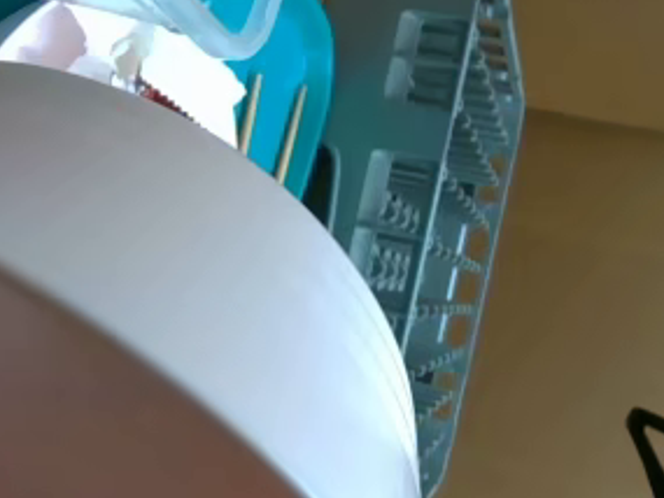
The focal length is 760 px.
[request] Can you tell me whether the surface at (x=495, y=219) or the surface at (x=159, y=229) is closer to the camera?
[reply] surface at (x=159, y=229)
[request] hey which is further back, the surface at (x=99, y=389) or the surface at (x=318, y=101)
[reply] surface at (x=318, y=101)
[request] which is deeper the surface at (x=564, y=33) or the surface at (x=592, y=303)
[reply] surface at (x=592, y=303)
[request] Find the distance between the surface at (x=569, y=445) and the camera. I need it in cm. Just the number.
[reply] 111.3
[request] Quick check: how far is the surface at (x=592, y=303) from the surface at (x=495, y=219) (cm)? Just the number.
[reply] 30.3
